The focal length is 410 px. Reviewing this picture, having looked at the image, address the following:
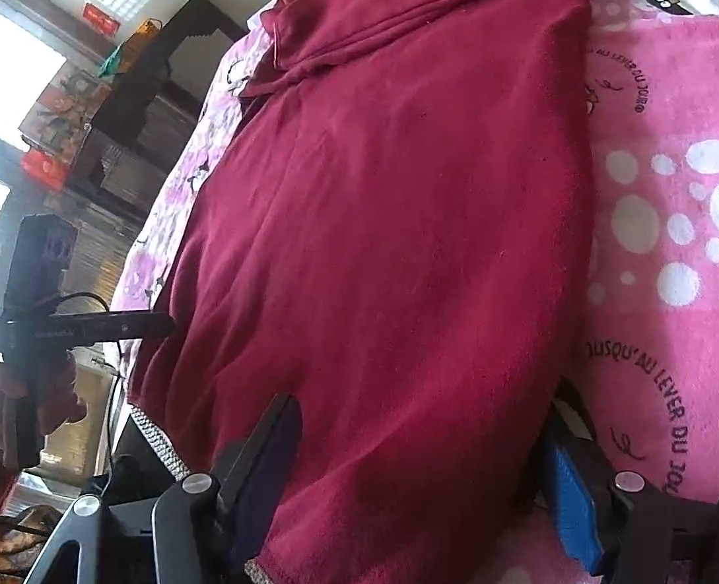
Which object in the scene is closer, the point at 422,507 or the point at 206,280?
the point at 422,507

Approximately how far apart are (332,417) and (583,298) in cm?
10.4

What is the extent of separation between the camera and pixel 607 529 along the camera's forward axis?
0.06 metres

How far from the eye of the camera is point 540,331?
10.1 centimetres

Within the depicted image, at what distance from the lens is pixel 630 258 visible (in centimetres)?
10.4

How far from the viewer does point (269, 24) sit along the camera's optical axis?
399 mm

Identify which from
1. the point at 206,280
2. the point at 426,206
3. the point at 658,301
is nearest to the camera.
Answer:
the point at 658,301

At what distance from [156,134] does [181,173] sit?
7.003 ft

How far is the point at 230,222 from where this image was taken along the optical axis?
12.21 inches

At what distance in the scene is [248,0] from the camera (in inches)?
57.18

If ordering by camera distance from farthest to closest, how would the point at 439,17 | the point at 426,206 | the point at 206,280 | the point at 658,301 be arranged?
the point at 206,280
the point at 439,17
the point at 426,206
the point at 658,301

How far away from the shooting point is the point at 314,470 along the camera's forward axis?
151 mm

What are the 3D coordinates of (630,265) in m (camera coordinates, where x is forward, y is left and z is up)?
(0.103, -0.081, 0.008)

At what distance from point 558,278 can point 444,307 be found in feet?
0.15

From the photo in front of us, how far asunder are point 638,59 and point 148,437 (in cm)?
42.5

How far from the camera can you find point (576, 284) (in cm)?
10.4

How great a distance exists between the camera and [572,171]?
0.12 m

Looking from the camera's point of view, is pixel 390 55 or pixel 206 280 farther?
pixel 206 280

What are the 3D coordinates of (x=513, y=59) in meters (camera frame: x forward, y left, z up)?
(0.167, -0.073, 0.116)

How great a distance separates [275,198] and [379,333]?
15.2 centimetres

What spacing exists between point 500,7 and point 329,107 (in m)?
0.14

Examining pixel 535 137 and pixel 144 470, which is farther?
pixel 144 470

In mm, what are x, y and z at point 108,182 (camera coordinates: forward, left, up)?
(1900, 1407, 603)
